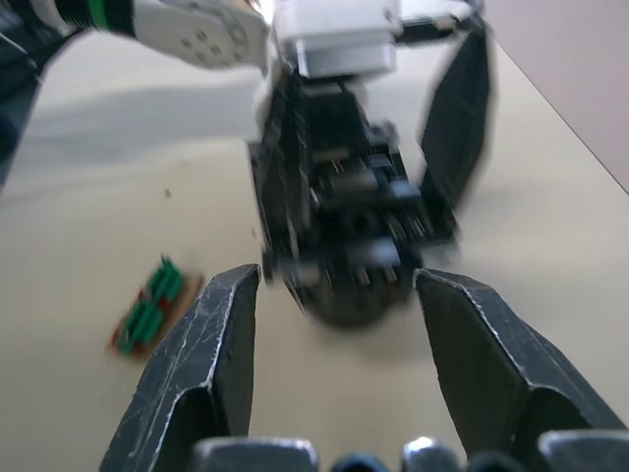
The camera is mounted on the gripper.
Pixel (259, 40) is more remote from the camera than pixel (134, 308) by 2.1 inches.
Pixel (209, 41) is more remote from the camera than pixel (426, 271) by 5.5 inches.
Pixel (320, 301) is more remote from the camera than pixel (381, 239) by 0.8 inches.
